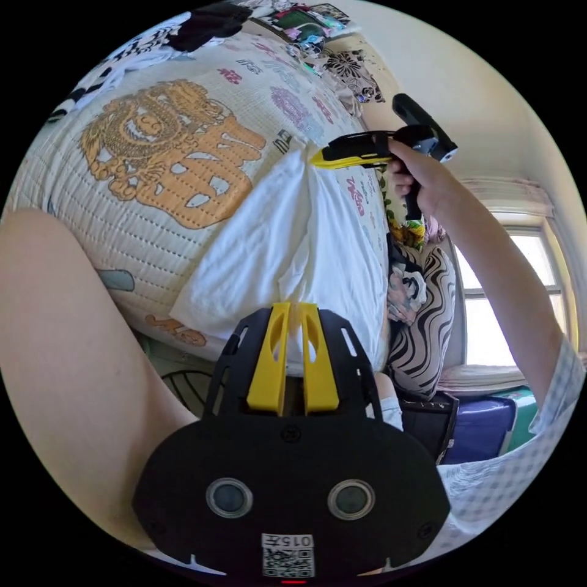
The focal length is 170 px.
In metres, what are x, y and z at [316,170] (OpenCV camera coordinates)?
(0.035, -0.227, 0.252)

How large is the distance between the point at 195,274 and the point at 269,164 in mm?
163

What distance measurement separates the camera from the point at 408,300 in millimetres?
710

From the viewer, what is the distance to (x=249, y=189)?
0.150 meters

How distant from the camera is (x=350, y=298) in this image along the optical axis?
323 mm

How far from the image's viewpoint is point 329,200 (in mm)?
288

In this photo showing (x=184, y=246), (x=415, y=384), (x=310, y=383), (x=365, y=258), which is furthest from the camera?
(x=415, y=384)

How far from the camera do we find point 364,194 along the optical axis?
505 mm

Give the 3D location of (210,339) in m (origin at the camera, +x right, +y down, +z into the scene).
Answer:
(-0.079, 0.037, 0.145)

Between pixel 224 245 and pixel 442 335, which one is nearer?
pixel 224 245

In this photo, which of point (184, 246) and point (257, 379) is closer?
point (257, 379)

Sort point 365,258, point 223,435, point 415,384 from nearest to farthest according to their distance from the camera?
1. point 223,435
2. point 365,258
3. point 415,384

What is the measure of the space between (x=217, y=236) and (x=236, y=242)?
18 mm

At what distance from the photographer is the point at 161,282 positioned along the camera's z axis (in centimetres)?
10.4

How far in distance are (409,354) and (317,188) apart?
75.0cm

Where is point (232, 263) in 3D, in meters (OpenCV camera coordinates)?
(-0.053, -0.030, 0.136)

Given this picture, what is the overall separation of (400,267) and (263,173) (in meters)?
0.873

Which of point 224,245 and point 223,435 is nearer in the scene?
point 223,435

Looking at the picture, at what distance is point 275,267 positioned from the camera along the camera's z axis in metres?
0.172

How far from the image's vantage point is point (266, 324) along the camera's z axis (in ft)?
0.332

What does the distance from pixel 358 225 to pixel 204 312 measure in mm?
387

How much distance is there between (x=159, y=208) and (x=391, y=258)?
945mm

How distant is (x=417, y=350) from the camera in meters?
0.636
